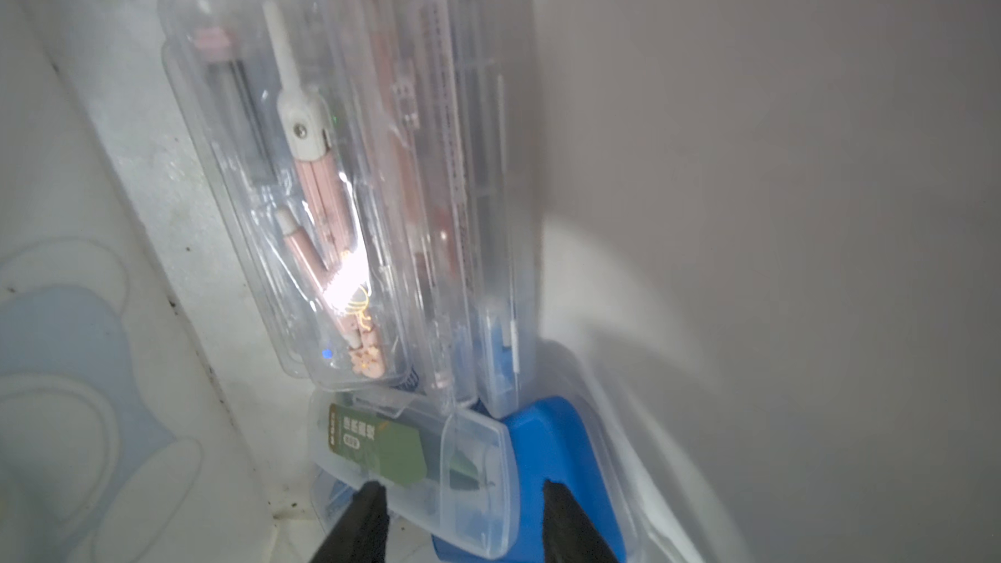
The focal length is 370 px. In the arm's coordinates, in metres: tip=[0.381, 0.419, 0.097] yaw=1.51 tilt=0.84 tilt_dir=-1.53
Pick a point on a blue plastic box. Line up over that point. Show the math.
Blue plastic box: pixel (570, 447)
Spot straight below the gripper: (553, 427)
Gap right in the picture ≈ 0.005 m
Gap up in the picture ≈ -0.006 m
Picture right, in the arm's axes = (cos(yaw), sin(yaw)) = (cos(1.51), sin(1.51)) = (0.061, 0.998)
Picture up, in the arm's axes = (-sin(yaw), cos(yaw)) = (-0.998, 0.061)
Move = gap right * picture right + gap up * picture up = 0.005 * (0.061, 0.998) + (-0.006) * (-0.998, 0.061) = (0.006, 0.005) m
Target = tip + move = (0.381, 0.419) + (0.006, 0.005) = (0.387, 0.424) m
Distance to move = sqrt(0.006^2 + 0.005^2) = 0.008 m
Lined up before the move (within 0.02 m)? 0.008 < 0.02, so yes
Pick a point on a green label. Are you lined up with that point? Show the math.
Green label: pixel (391, 452)
Spot straight below the gripper: (553, 427)
Gap right in the picture ≈ -0.052 m
Gap up in the picture ≈ -0.036 m
Picture right, in the arm's axes = (cos(yaw), sin(yaw)) = (cos(1.51), sin(1.51)) = (0.061, 0.998)
Picture up, in the arm's axes = (-sin(yaw), cos(yaw)) = (-0.998, 0.061)
Move = gap right * picture right + gap up * picture up = -0.052 * (0.061, 0.998) + (-0.036) * (-0.998, 0.061) = (0.033, -0.054) m
Target = tip + move = (0.381, 0.419) + (0.033, -0.054) = (0.414, 0.365) m
Distance to move = sqrt(0.033^2 + (-0.054)^2) = 0.063 m
Lined up (within 0.02 m)? 0.063 >= 0.02, so no
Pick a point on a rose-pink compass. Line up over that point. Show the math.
Rose-pink compass: pixel (318, 186)
Spot straight below the gripper: (553, 427)
Gap right in the picture ≈ -0.079 m
Gap up in the picture ≈ 0.059 m
Picture right, in the arm's axes = (cos(yaw), sin(yaw)) = (cos(1.51), sin(1.51)) = (0.061, 0.998)
Picture up, in the arm's axes = (-sin(yaw), cos(yaw)) = (-0.998, 0.061)
Move = gap right * picture right + gap up * picture up = -0.079 * (0.061, 0.998) + 0.059 * (-0.998, 0.061) = (-0.064, -0.075) m
Target = tip + move = (0.381, 0.419) + (-0.064, -0.075) = (0.317, 0.344) m
Distance to move = sqrt((-0.064)^2 + (-0.075)^2) = 0.099 m
Lined up before the move (within 0.02 m)? 0.099 >= 0.02, so no
